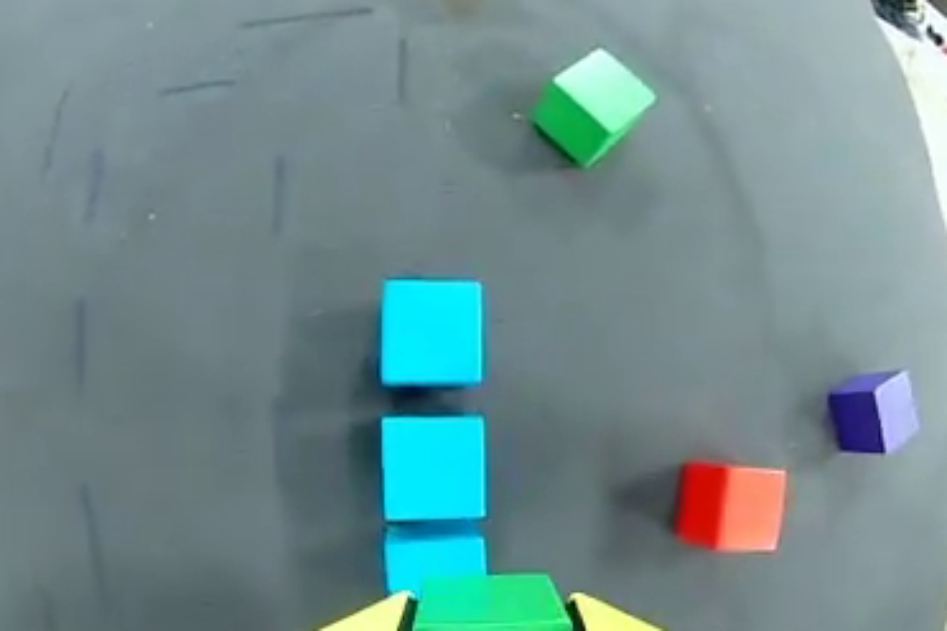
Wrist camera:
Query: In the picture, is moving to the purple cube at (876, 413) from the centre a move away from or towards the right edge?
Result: towards
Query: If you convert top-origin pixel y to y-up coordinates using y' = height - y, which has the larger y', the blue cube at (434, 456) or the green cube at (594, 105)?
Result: the green cube
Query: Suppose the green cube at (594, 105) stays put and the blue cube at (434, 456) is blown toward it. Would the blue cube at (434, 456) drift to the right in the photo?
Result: yes
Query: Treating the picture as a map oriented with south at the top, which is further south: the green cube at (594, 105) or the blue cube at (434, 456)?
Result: the green cube
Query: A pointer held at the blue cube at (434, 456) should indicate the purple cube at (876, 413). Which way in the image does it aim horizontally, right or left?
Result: right
